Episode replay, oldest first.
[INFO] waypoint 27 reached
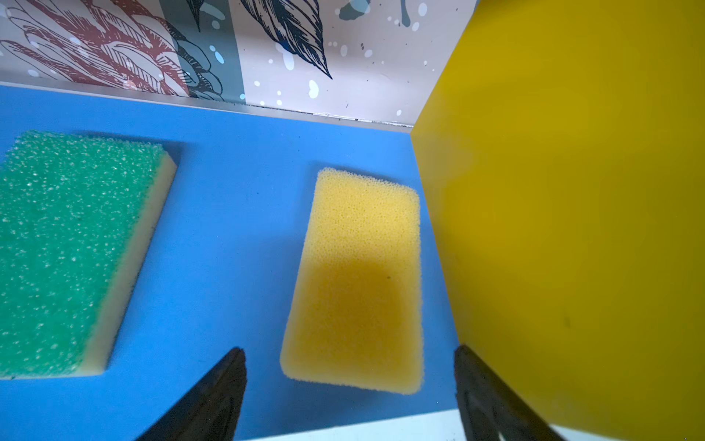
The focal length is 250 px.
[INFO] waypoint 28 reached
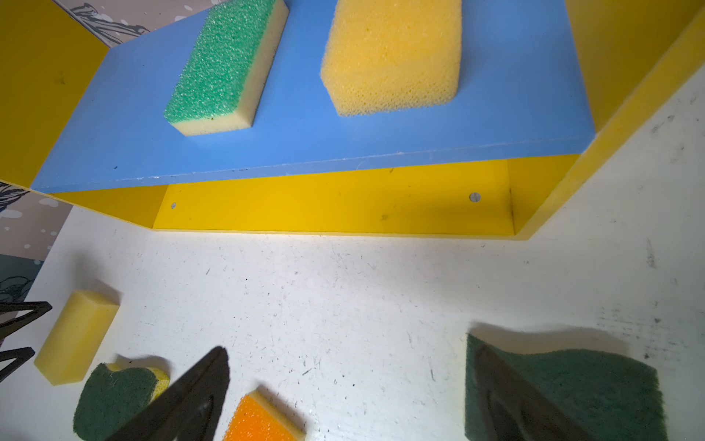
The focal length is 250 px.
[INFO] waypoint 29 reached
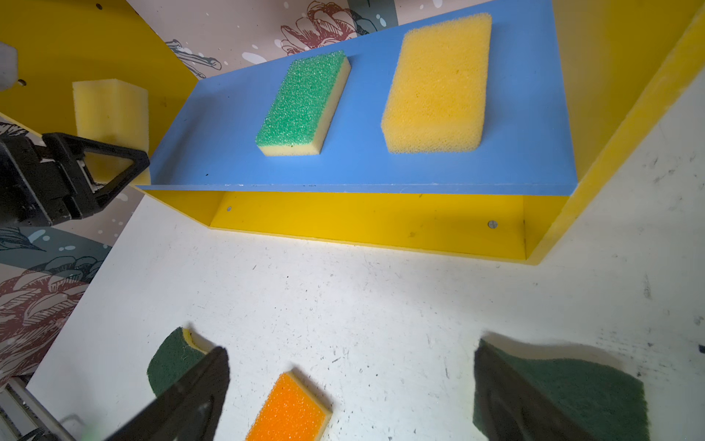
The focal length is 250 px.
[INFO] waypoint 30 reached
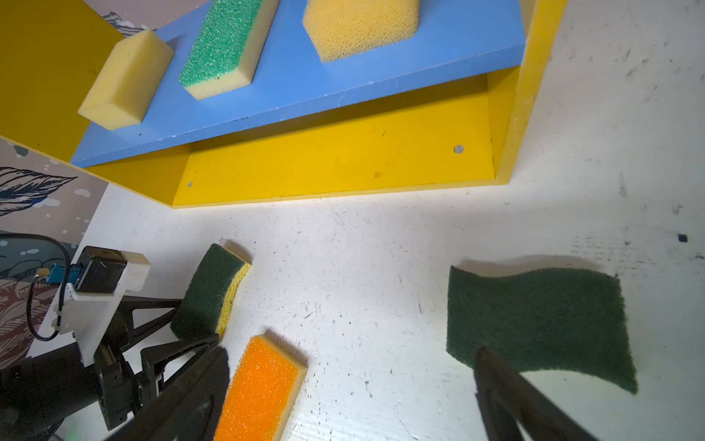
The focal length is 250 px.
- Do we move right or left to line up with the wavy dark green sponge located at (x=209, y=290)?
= left
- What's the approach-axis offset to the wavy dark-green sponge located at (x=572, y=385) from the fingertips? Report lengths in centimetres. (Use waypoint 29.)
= 5.5
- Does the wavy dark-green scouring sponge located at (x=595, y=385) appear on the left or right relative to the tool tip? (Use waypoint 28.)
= right
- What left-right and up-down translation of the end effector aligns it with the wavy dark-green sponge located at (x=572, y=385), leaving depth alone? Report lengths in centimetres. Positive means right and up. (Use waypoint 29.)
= (+17.6, -11.2)
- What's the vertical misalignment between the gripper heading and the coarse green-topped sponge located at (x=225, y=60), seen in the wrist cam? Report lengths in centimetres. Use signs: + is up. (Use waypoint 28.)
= +10.1
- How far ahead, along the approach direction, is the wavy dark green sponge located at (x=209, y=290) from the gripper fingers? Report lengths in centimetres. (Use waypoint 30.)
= 18.0
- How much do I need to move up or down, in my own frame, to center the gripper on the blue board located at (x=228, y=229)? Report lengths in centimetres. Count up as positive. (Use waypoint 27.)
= +0.9
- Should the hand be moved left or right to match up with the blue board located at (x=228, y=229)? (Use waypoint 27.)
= left
